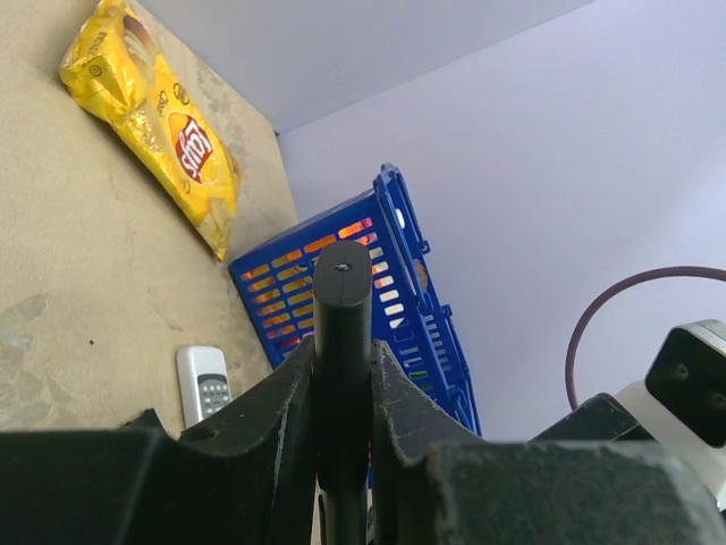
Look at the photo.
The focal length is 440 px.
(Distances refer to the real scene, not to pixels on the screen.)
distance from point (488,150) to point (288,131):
15.5 in
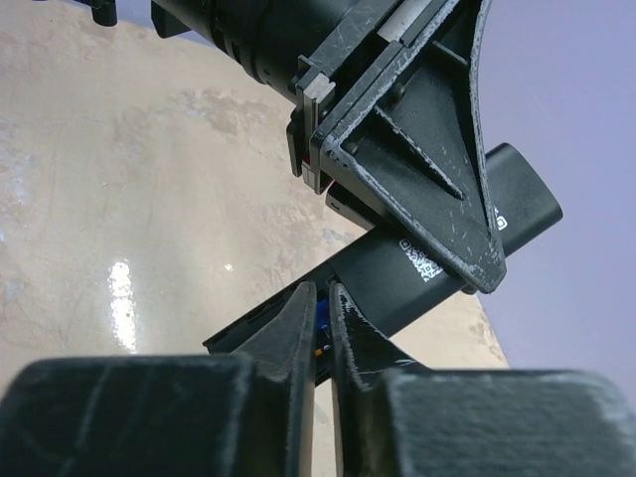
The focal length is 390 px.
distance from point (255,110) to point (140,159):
8.3 in
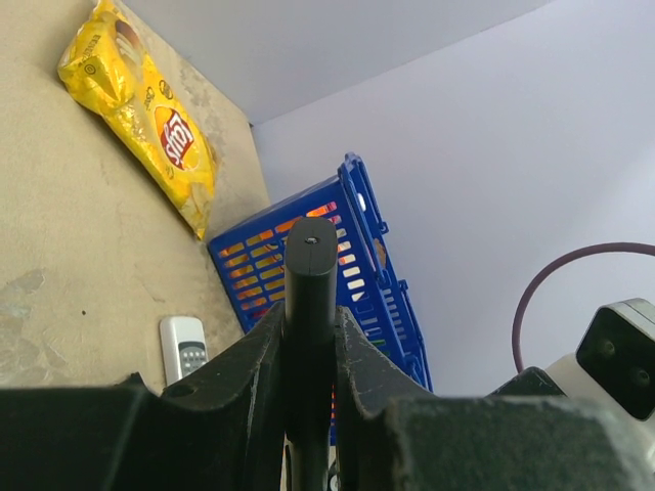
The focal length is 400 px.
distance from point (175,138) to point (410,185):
18.9 in
